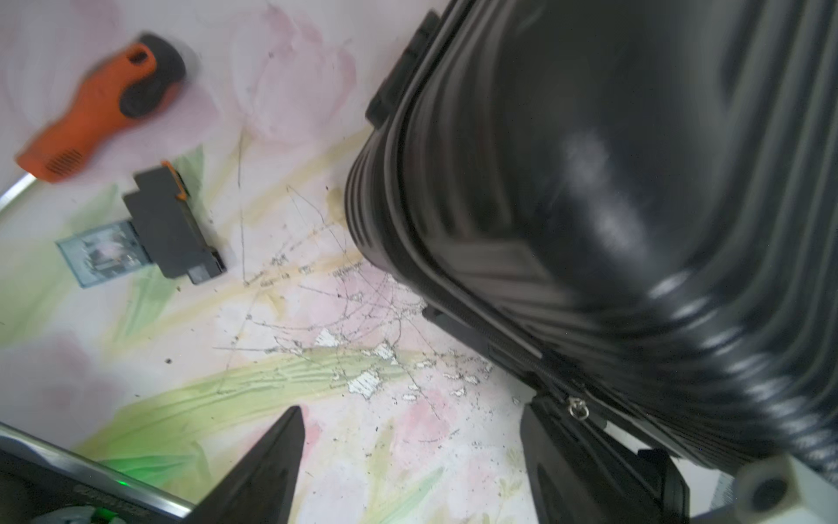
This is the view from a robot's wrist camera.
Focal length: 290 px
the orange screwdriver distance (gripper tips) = 23.9 centimetres
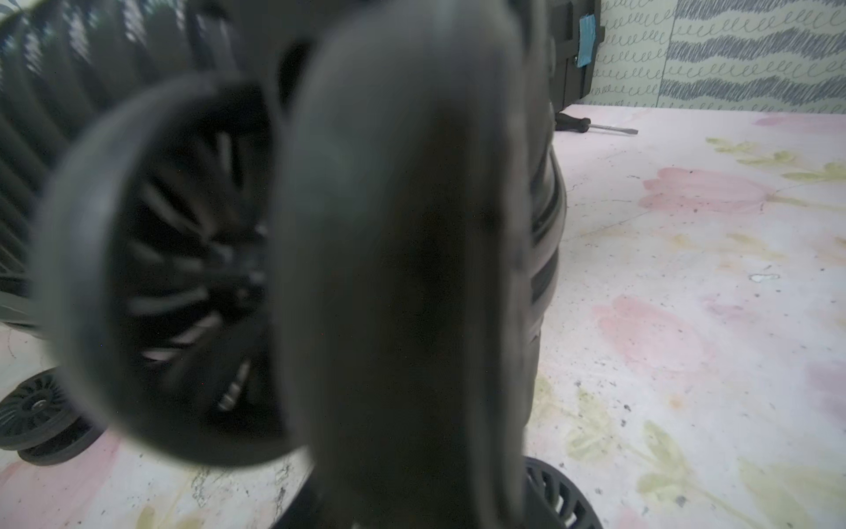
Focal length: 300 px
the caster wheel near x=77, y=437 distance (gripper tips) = 32.4 centimetres
